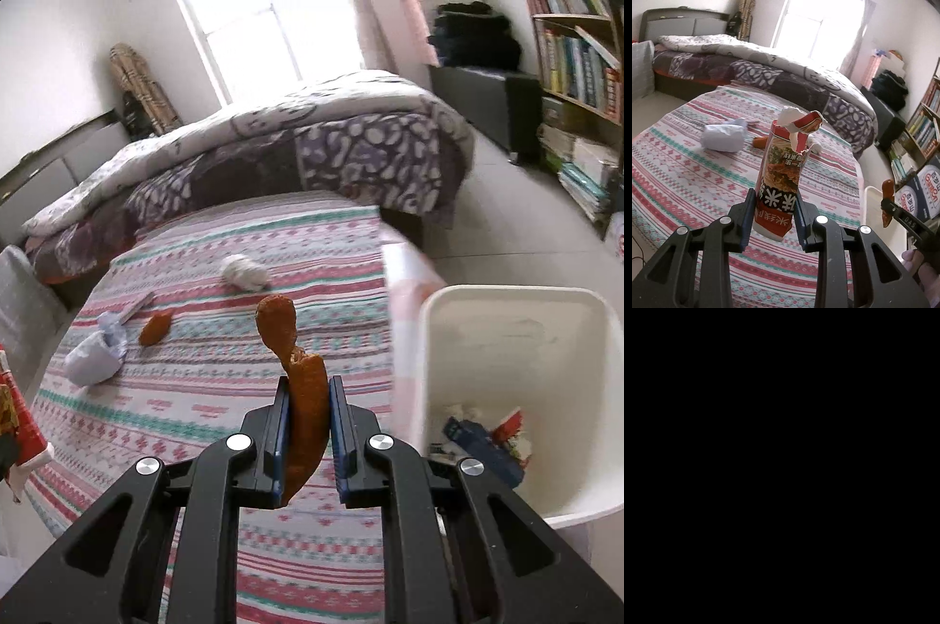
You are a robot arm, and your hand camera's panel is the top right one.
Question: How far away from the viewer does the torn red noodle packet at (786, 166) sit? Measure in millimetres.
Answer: 94 millimeters

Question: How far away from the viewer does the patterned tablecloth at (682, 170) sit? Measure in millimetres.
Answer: 239 millimeters

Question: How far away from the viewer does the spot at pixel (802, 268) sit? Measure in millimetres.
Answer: 188 millimeters

